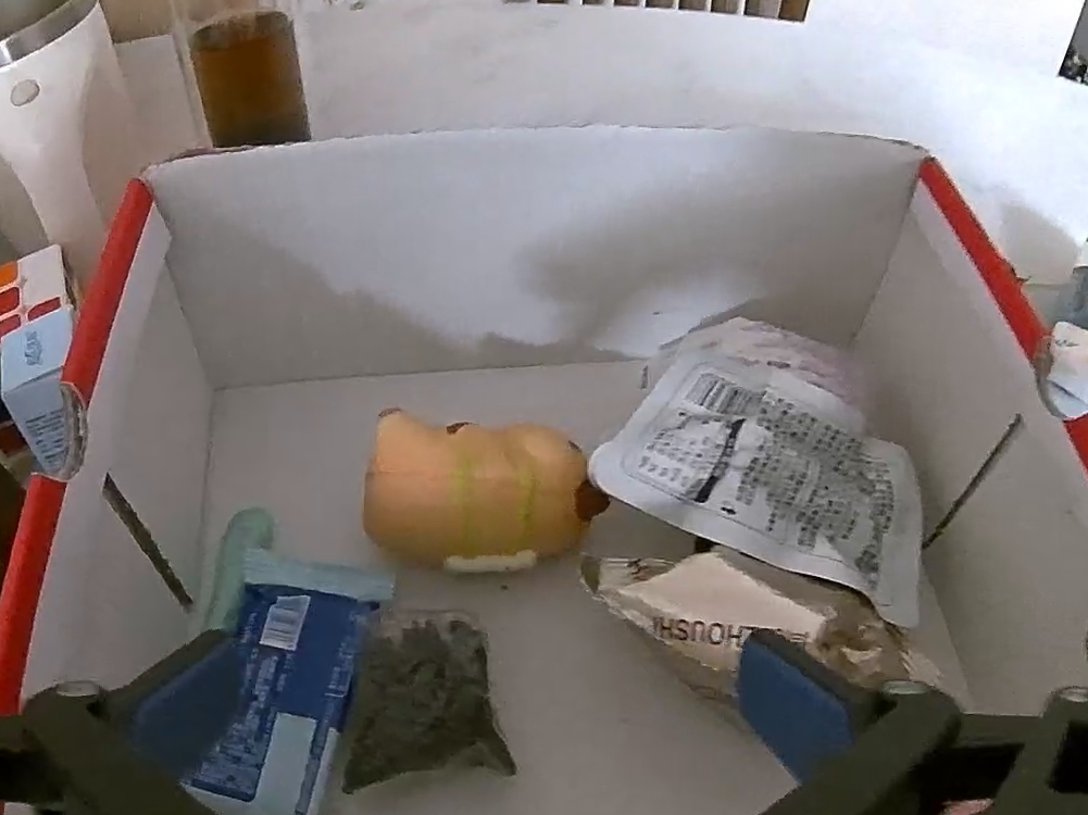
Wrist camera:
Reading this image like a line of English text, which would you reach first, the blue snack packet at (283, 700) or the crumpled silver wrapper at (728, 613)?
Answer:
The blue snack packet.
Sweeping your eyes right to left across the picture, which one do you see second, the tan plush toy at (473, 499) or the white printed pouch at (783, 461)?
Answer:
The tan plush toy.
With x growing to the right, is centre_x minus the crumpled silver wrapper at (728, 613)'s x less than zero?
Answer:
Yes.
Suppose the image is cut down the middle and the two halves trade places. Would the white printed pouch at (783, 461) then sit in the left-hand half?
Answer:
Yes.
